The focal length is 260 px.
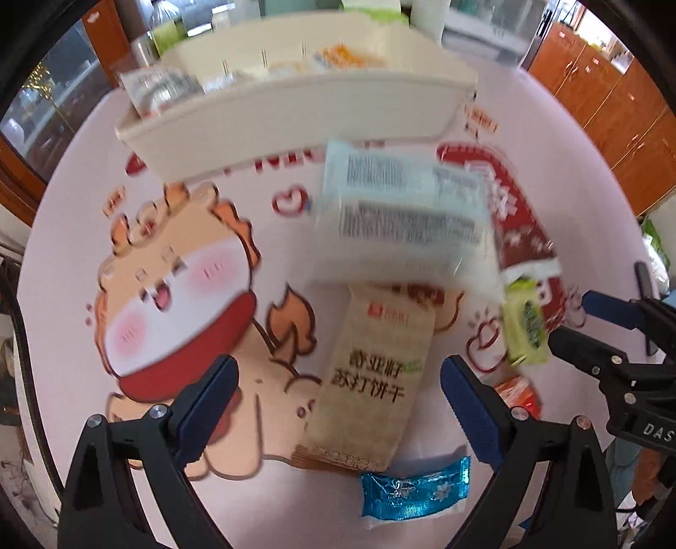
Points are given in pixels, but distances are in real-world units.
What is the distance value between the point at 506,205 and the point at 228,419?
0.999ft

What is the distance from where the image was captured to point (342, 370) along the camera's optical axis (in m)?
0.152

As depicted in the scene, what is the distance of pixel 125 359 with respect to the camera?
0.156 metres

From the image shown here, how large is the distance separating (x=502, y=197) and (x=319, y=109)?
192 millimetres

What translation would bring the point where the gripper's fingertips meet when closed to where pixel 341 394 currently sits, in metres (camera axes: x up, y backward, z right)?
(-0.030, -0.016, 0.003)

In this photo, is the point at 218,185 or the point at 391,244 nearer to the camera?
the point at 391,244

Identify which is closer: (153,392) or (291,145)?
(153,392)

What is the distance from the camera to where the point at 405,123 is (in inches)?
7.89

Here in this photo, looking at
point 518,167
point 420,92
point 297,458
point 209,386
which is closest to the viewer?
point 209,386

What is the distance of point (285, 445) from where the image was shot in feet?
0.481

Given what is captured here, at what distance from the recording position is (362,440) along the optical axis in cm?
13.7

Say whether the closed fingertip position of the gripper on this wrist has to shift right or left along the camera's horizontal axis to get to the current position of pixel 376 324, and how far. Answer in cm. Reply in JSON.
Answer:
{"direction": "right", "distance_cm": 2.5}

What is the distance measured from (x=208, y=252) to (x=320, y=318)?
10.2cm

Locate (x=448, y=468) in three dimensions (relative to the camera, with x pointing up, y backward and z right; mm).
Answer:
(-125, -134, 77)

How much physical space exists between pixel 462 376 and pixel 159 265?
22.3 centimetres

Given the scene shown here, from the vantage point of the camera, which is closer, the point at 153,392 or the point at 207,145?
the point at 153,392

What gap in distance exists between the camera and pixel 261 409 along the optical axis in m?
0.153

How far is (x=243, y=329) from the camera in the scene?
169 mm

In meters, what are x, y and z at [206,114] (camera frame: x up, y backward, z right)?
(0.124, -0.140, -0.094)

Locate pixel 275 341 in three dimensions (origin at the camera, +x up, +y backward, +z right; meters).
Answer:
(-0.036, -0.167, -0.041)

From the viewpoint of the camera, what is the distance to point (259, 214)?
0.643 feet

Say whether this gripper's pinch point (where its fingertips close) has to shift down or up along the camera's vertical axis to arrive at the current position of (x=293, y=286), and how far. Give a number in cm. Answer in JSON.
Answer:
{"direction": "up", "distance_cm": 3.4}

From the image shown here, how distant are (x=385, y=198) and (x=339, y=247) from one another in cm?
4.9

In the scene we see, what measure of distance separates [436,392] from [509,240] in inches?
5.27

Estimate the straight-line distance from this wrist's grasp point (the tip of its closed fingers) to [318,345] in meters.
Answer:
0.039

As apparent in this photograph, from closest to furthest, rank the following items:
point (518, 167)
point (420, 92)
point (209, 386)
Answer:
point (209, 386)
point (420, 92)
point (518, 167)

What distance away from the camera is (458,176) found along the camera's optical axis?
18.2 cm
